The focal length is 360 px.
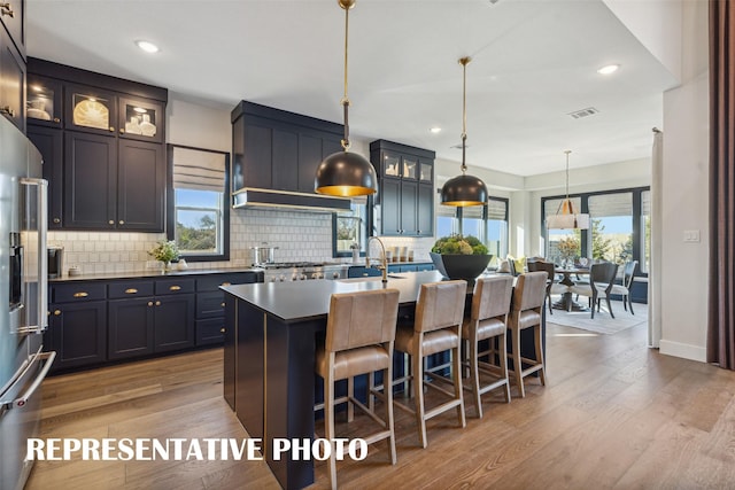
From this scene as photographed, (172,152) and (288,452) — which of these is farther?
(172,152)

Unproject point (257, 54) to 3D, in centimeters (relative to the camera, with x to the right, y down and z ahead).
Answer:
(-99, -172, 322)

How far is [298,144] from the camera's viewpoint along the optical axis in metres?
4.73

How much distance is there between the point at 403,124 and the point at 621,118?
115 inches

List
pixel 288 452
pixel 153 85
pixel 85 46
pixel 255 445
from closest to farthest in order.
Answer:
pixel 288 452 → pixel 255 445 → pixel 85 46 → pixel 153 85

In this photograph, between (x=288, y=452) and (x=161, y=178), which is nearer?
(x=288, y=452)

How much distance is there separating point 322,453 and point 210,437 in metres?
0.74

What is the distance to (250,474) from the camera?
191cm

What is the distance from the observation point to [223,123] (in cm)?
462

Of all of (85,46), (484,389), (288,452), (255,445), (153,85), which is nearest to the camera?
(288,452)

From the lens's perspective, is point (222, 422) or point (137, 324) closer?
point (222, 422)

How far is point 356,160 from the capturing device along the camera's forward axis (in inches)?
96.4

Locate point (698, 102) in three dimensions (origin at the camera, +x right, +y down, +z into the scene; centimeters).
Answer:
(347, -149, 372)

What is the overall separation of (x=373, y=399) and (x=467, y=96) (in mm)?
3377

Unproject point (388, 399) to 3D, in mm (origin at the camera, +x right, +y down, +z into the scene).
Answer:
(122, 889, 2039)

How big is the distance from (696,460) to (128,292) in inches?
178

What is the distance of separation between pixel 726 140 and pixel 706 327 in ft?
6.20

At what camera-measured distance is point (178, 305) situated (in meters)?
3.77

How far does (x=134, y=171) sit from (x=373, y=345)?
333cm

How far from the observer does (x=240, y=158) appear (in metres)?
4.41

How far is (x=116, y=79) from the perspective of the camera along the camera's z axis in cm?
367

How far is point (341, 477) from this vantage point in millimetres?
1875

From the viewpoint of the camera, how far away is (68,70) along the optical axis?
343 centimetres
